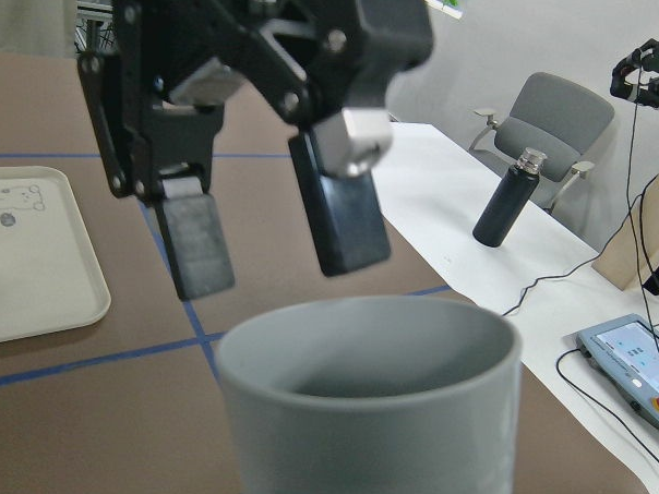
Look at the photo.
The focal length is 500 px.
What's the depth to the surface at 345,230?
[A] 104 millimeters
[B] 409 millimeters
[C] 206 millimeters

[C] 206 millimeters

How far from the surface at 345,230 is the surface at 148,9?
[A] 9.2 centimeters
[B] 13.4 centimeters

[B] 13.4 centimeters

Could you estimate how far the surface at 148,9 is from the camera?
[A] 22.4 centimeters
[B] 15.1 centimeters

[A] 22.4 centimeters

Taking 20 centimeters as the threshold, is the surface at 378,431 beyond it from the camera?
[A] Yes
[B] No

[B] No

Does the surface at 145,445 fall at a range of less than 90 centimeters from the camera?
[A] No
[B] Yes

[B] Yes

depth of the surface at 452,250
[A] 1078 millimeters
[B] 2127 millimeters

[A] 1078 millimeters

